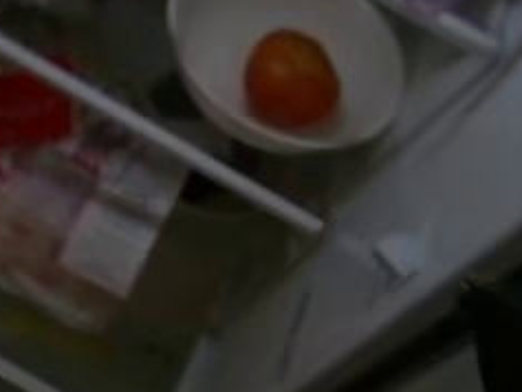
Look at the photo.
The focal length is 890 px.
<question>teleop here, will the tomato fit between the pads at 3cm open? Reply YES or NO.</question>
<answer>NO</answer>
<question>Need depth of the tomato from the camera.</question>
<answer>I'd estimate 57.1cm.</answer>
